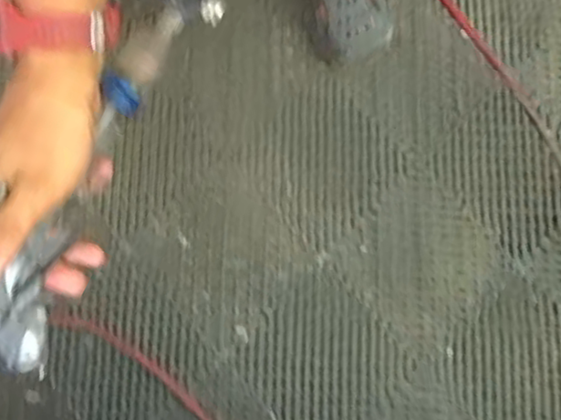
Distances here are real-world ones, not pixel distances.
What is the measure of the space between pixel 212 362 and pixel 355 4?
1.833 feet

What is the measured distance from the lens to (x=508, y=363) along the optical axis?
42.02 inches

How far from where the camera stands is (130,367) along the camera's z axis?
1.01 metres

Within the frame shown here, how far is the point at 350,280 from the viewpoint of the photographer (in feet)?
3.48

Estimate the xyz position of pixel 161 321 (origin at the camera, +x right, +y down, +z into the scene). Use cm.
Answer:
(-17.5, 15.6, 102.4)

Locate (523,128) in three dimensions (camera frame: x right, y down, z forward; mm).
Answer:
(362, -129, 1100)

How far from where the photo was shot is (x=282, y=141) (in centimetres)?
107.2

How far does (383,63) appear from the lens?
3.566 feet

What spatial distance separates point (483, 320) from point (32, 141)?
0.83 metres

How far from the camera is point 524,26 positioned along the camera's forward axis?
1.11 meters

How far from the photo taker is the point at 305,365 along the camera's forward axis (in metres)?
1.05

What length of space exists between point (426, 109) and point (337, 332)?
1.172 ft

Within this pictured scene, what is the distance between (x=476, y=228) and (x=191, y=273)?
1.390 feet

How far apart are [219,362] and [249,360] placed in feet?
0.14

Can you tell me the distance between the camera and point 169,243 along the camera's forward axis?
3.389 feet

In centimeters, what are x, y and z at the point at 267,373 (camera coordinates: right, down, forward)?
(-2.4, 22.4, 103.6)

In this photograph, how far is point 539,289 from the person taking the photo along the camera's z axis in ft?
3.54
